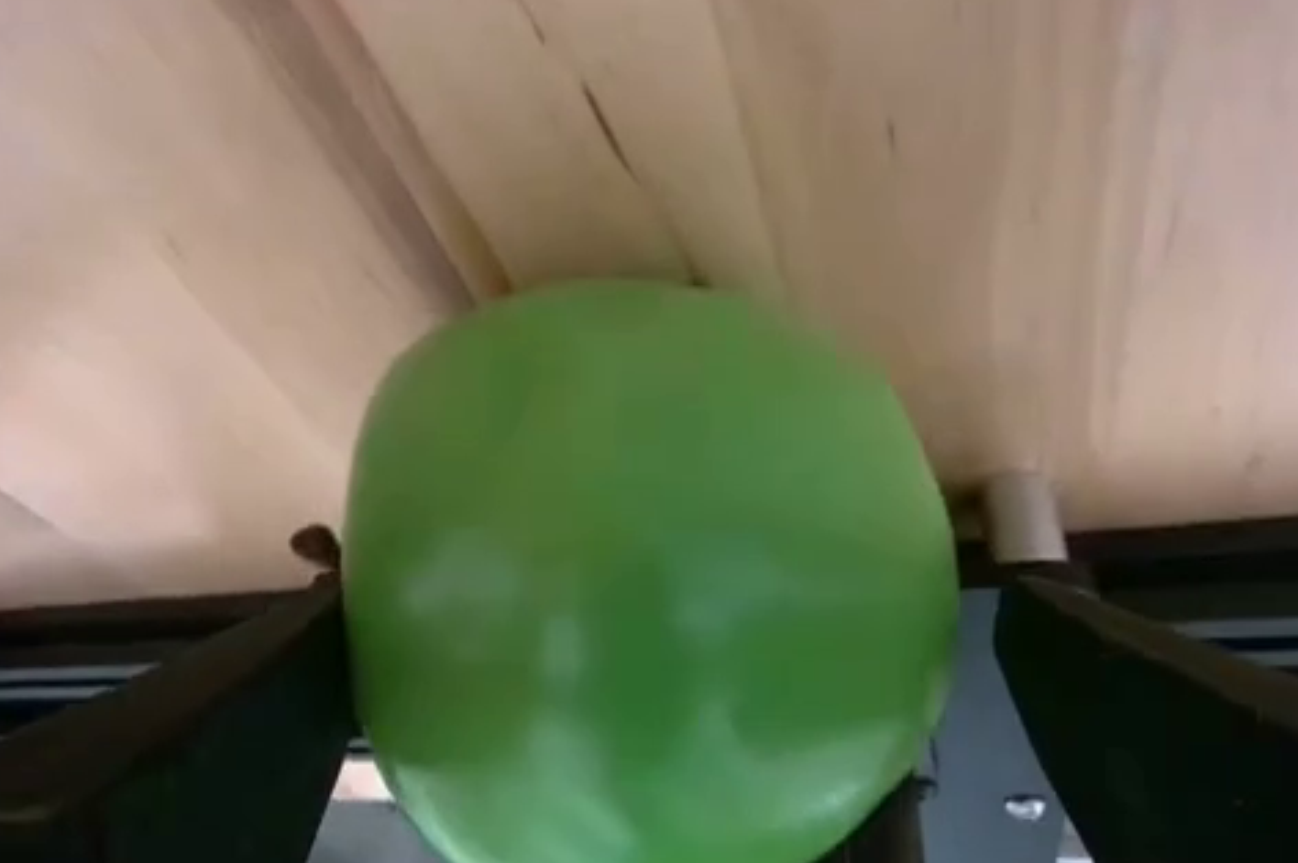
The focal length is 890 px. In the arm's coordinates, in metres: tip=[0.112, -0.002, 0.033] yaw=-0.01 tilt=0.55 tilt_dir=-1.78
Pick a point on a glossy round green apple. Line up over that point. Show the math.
Glossy round green apple: at (647, 595)
Where the gripper would land: (695, 606)
Offset right in the image ≈ -0.005 m
Offset up in the image ≈ 0.019 m
Image right, in the arm's axes = (cos(yaw), sin(yaw)) = (cos(-0.01), sin(-0.01)) = (1.000, -0.010)
Image up, in the arm's axes = (-sin(yaw), cos(yaw)) = (0.010, 1.000)
Move = offset right × image right + offset up × image up = -0.005 × (1.000, -0.010) + 0.019 × (0.010, 1.000) = (-0.005, 0.019) m
Goal = tip + move = (0.112, -0.002) + (-0.005, 0.019) = (0.107, 0.017) m
Length of the move = √((-0.005)² + 0.019²) = 0.01965 m
Lined up already (within 0.02 m)? 0.01965 < 0.02, so yes
